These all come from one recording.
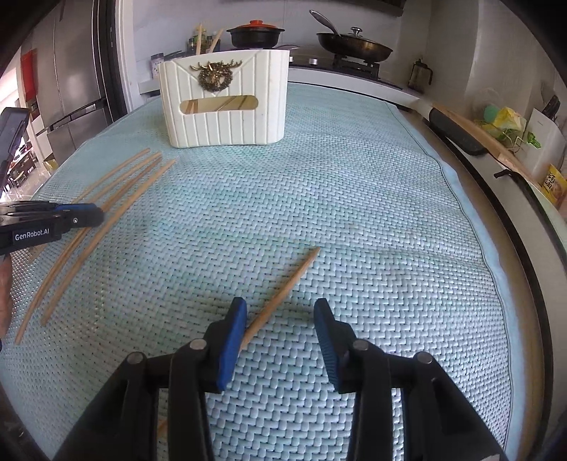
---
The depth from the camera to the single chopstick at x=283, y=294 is 136 millimetres.
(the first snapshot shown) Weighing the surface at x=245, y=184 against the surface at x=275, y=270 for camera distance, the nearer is the surface at x=275, y=270.
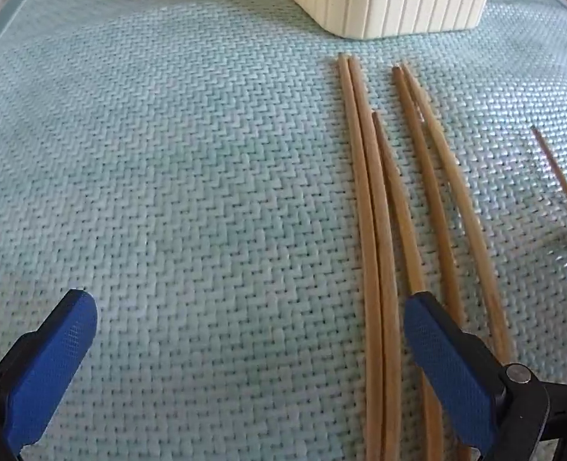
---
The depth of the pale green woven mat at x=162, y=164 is 173 millimetres.
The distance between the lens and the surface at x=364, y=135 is 184 millimetres.
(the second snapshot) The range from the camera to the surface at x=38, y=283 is 138 millimetres.
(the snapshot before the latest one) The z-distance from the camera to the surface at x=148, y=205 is 181 millimetres.
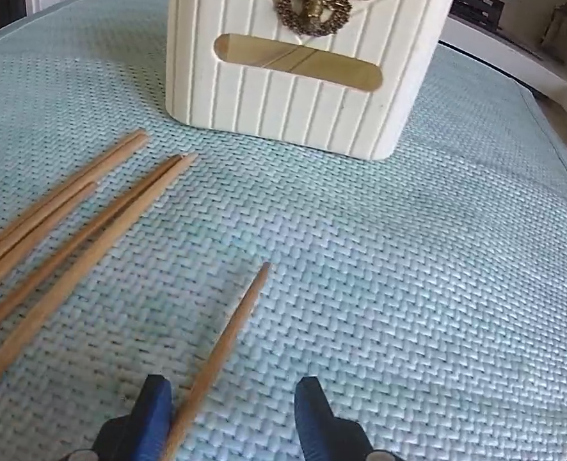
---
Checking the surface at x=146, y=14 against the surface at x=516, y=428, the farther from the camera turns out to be the surface at x=146, y=14.
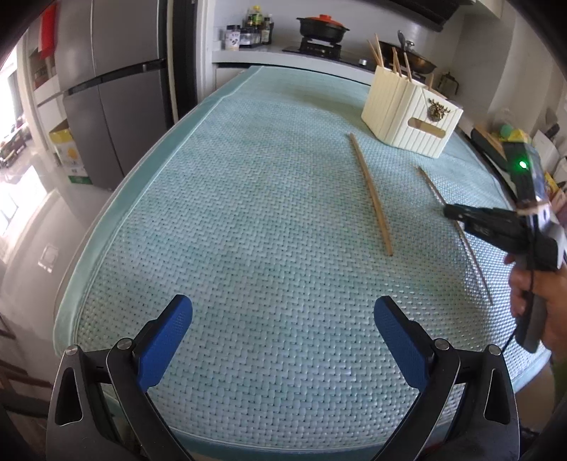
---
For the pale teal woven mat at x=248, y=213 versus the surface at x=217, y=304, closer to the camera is the surface at x=217, y=304.
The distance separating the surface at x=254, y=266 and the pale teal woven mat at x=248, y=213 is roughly 55 millimetres.
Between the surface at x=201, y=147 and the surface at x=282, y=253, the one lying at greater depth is the surface at x=201, y=147.
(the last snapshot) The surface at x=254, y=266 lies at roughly 166 millimetres from the camera.
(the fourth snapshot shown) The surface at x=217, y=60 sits 606 millimetres from the camera.
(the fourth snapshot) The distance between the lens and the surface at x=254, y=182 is 225 millimetres.
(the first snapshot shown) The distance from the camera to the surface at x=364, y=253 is 159 millimetres.
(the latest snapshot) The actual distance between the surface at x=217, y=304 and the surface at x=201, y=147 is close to 209 millimetres.
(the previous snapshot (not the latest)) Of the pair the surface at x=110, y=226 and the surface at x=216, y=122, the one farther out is the surface at x=216, y=122.
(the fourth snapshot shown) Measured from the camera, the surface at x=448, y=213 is 227 millimetres away.
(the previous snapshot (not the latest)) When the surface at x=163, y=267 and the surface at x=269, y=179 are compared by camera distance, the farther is the surface at x=269, y=179.
